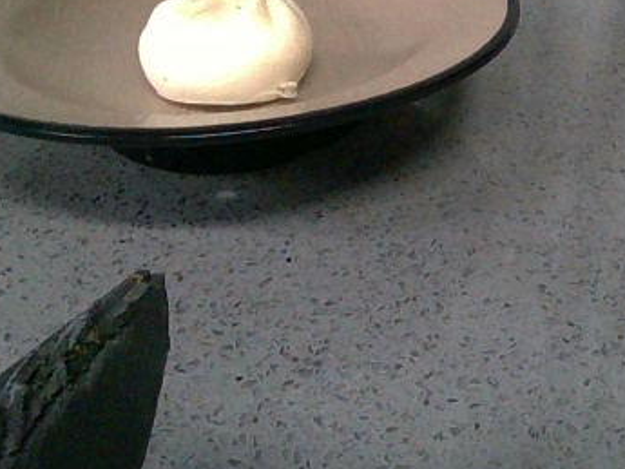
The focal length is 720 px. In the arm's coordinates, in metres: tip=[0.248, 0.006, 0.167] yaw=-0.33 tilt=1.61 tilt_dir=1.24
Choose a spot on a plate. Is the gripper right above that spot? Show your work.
Plate: pixel (17, 46)
Where the gripper would land: below the image
Offset right in the image ≈ -0.142 m
Offset up in the image ≈ 0.166 m
Image right, in the arm's axes = (cos(yaw), sin(yaw)) = (cos(-0.33), sin(-0.33)) = (0.946, -0.324)
Image up, in the arm's axes = (-sin(yaw), cos(yaw)) = (0.324, 0.946)
Move = offset right × image right + offset up × image up = -0.142 × (0.946, -0.324) + 0.166 × (0.324, 0.946) = (-0.081, 0.203) m
Goal = tip + move = (0.248, 0.006) + (-0.081, 0.203) = (0.167, 0.209) m
Length of the move = √((-0.081)² + 0.203²) = 0.219 m
Lined up (within 0.02 m)? 0.219 ≥ 0.02, so no
